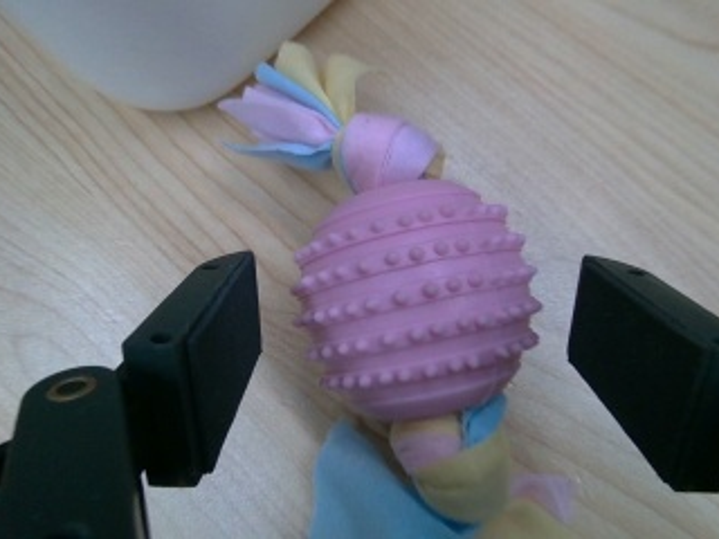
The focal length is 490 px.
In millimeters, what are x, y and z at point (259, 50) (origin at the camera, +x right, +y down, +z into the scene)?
(-30, -65, 145)

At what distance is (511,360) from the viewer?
83mm

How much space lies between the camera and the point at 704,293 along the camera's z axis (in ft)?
0.483

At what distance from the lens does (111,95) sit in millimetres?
143

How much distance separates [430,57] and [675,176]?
9.0 cm

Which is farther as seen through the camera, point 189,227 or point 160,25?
point 189,227

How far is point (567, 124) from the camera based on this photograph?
0.159 metres

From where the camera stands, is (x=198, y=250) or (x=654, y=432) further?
(x=198, y=250)

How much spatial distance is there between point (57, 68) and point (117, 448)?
0.157 meters

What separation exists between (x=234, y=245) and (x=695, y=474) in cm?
12.5

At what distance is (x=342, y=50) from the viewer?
0.541 ft

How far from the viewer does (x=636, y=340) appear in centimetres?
7.8

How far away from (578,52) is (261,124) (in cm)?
12.0

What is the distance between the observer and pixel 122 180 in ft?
0.511

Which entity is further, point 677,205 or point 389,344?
point 677,205

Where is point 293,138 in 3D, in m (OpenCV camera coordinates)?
(-0.014, -0.029, 0.107)

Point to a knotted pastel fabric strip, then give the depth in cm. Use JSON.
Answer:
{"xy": [416, 308], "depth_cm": 8.0}

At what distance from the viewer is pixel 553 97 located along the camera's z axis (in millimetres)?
161
